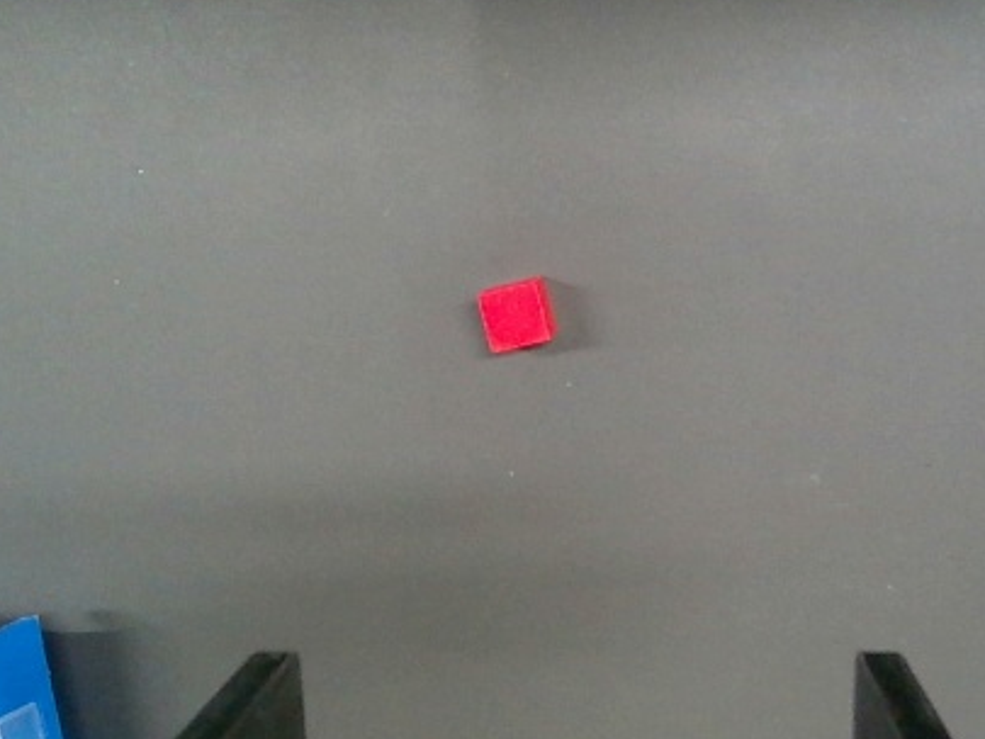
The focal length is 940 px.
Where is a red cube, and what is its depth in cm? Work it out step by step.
Position in the image: (514, 309)
Opposite edges: (482, 324), (551, 307)
Apparent size = √((551 - 482)² + (324 - 307)²) = 71 px
Physical size ≈ 4.4 cm
Distance from the camera = focal length × physical size / apparent size = 940 × 4.4 / 71 = 58.3 cm
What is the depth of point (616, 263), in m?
0.579
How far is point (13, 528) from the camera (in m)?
0.609
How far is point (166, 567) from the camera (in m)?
0.609
